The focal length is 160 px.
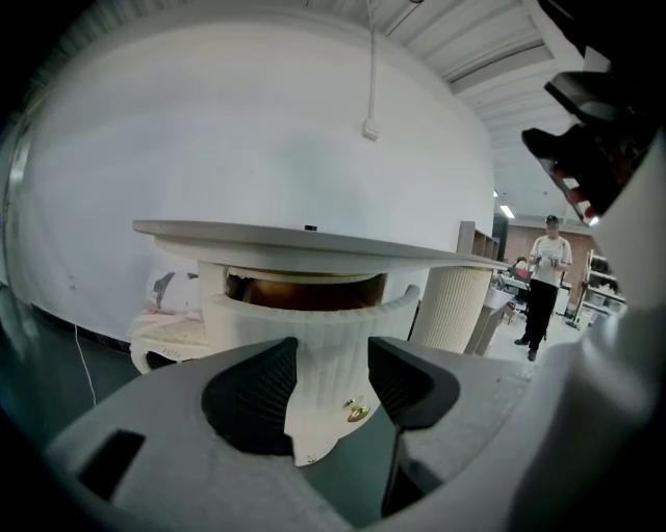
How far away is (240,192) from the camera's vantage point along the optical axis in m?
0.543

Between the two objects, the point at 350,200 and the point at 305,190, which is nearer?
the point at 305,190

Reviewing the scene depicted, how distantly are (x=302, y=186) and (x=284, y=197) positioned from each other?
92 mm

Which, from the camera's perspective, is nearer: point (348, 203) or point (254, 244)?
point (254, 244)

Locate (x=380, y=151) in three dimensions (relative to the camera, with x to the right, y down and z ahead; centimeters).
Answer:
(25.7, -60.9, 72.5)

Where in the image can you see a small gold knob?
(356, 413)

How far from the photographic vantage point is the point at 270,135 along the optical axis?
0.530m

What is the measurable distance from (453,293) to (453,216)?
86.4cm

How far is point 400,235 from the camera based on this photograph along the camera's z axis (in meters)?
0.869

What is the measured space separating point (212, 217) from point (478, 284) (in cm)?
108.8

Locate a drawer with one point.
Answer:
(313,317)

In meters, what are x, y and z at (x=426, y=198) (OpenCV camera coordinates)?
(0.616, -0.427, 0.907)

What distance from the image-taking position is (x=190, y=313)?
0.405m

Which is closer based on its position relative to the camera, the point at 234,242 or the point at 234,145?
the point at 234,242

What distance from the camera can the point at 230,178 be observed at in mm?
515

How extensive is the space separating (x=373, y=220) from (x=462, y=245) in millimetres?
949

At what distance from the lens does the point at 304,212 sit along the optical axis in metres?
0.652

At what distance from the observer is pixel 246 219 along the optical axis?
57.2 cm

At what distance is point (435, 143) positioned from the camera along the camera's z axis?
34.31 inches

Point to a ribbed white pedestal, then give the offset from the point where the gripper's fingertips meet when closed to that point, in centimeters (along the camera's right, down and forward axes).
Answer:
[453,307], offset (49.5, 13.0, 44.1)
